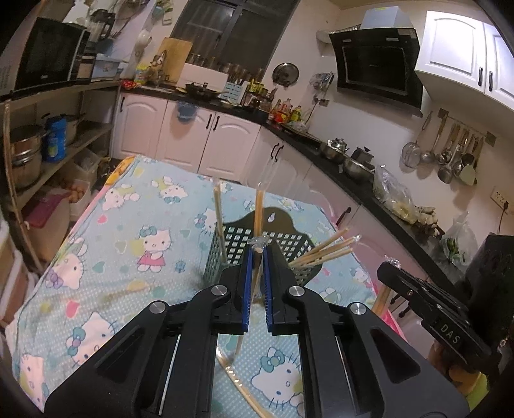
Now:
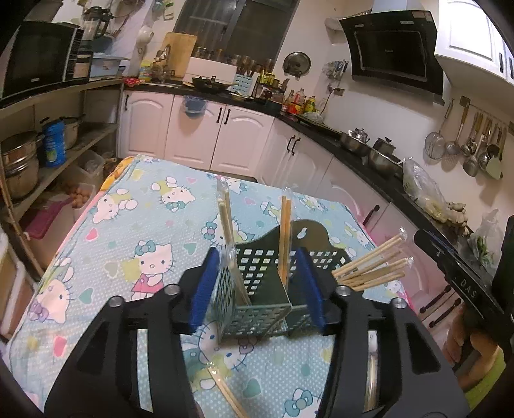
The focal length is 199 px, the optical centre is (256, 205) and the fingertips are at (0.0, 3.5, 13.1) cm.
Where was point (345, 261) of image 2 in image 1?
[310, 247]
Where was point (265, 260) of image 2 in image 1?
[244, 238]
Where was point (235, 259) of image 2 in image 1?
[222, 234]
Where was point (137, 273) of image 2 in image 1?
[142, 250]
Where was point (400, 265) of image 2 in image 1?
[349, 241]
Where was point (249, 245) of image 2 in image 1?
[232, 224]
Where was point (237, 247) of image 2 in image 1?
[224, 225]
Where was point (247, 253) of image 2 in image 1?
[230, 231]
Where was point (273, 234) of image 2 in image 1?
[250, 216]
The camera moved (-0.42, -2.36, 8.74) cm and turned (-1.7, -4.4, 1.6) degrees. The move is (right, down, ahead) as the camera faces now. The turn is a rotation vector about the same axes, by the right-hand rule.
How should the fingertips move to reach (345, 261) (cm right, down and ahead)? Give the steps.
Match in image 1: (310, 247)
Lens distortion: too large to triangulate
Estimated depth ≈ 25.2 cm
Right of the camera ≈ 12.6 cm
Down from the camera ≈ 8.0 cm
From the fingertips = (right, down, depth) - fingertips = (12.6, 8.0, 25.2) - (0.0, 3.5, 13.1) = (12.6, 4.5, 12.1) cm
Is that point where the fingertips would close? no
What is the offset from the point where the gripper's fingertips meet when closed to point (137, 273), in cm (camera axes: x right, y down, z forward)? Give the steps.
Match in image 1: (142, 250)
Lens distortion: too large to triangulate
Estimated depth ≈ 24.8 cm
Right of the camera ≈ -17.9 cm
Down from the camera ≈ 10.3 cm
From the fingertips = (right, down, depth) - fingertips = (-17.9, 10.3, 24.8) - (0.0, 3.5, 13.1) = (-17.9, 6.8, 11.7) cm
Is that point where the fingertips would close? no
